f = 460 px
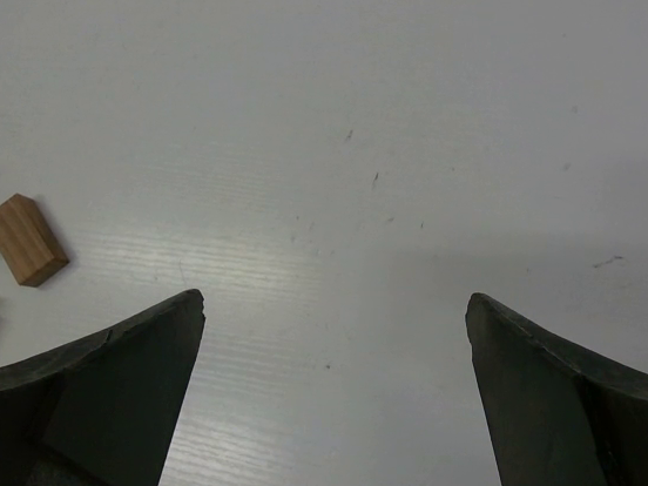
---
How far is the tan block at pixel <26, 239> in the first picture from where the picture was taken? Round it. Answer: 12 inches
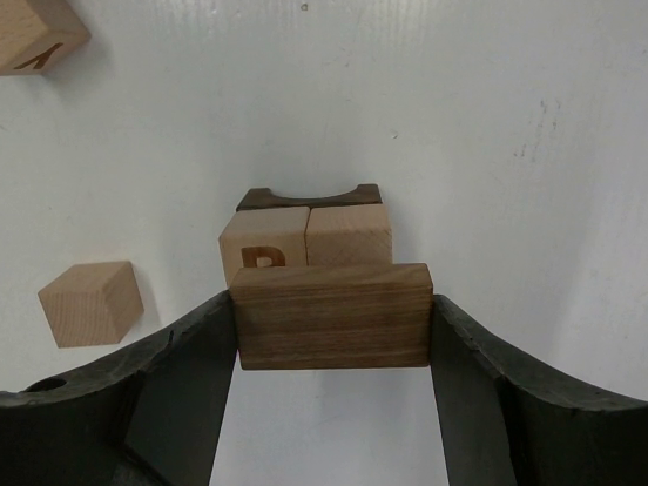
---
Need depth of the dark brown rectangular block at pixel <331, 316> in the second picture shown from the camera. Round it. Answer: 5 inches
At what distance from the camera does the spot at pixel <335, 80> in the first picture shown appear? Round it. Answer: 13 inches
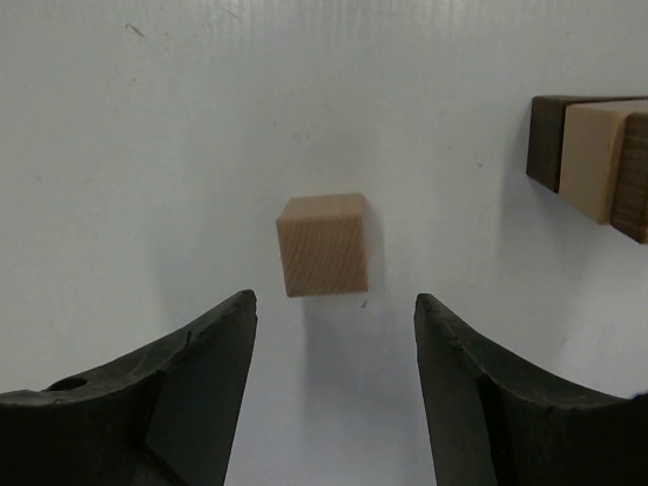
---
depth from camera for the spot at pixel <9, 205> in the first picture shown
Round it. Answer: 13 inches
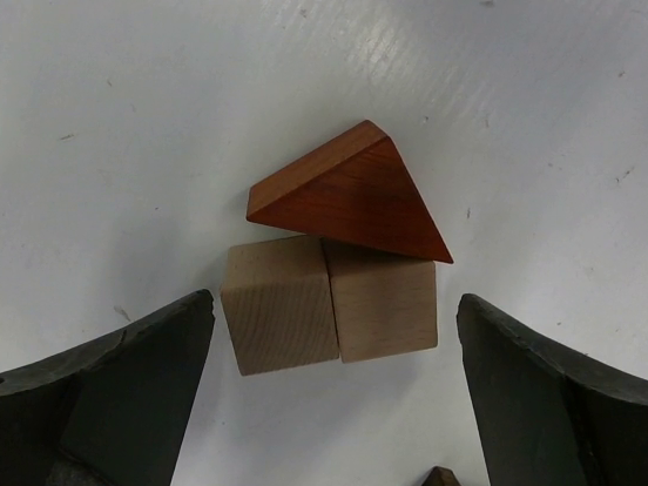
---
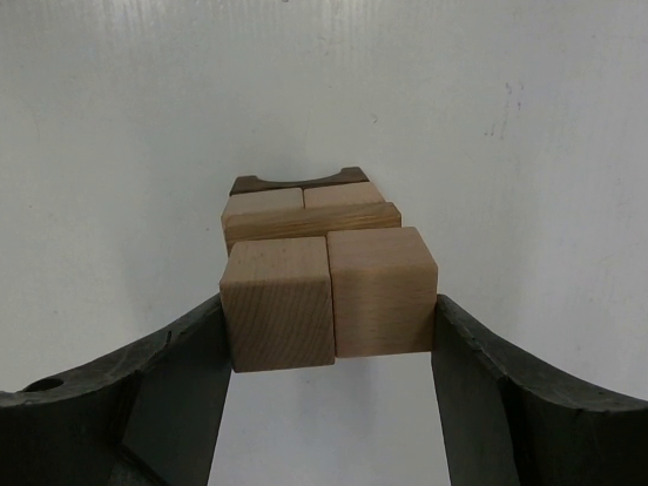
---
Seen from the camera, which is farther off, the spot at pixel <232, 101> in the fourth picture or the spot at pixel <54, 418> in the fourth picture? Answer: The spot at pixel <232, 101> in the fourth picture
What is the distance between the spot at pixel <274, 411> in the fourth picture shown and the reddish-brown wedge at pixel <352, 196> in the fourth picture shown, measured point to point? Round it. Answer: 4 inches
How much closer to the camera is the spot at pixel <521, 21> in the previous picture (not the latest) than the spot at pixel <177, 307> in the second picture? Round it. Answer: 4 inches
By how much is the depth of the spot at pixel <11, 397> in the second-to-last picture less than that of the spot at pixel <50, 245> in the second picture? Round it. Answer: 6 inches
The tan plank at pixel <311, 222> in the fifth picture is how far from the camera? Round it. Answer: 6 inches
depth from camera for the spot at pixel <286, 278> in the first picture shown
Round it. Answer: 12 inches
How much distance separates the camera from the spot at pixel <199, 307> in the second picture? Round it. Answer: 5 inches
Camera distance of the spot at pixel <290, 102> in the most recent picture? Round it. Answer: 8 inches
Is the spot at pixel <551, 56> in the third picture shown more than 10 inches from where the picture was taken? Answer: No
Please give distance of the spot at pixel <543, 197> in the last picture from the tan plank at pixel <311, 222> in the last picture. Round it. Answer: 6 inches
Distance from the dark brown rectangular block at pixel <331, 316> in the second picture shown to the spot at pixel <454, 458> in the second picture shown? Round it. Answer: 2 inches
